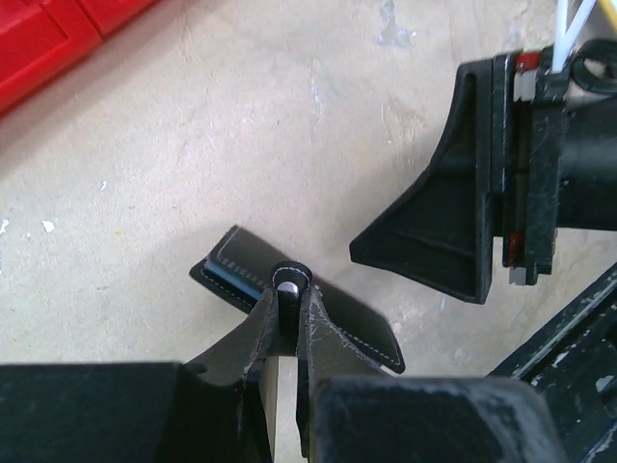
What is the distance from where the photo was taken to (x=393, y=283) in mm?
255

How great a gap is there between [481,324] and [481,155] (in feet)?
0.546

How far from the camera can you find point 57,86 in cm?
22.4

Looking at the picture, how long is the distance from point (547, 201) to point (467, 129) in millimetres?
41

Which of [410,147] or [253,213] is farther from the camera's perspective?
[410,147]

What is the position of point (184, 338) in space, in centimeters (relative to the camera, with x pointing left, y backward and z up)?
(7.6, -21.9, -6.1)

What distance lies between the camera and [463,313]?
0.866 ft

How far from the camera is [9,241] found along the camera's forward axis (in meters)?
0.206

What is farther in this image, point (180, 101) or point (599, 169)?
point (180, 101)

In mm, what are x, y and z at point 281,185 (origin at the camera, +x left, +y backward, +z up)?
(21, -247, 32)

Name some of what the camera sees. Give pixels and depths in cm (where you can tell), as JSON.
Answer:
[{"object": "card holder", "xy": [355, 332]}, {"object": "bench", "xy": [241, 145], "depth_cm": 24.5}]

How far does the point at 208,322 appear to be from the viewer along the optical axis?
224mm

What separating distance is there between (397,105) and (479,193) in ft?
0.501

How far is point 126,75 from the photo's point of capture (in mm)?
235

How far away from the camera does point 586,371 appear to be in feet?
0.908

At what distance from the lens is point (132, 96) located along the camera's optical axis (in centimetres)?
23.4

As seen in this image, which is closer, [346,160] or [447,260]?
[447,260]

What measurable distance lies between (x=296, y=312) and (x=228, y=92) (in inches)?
6.93
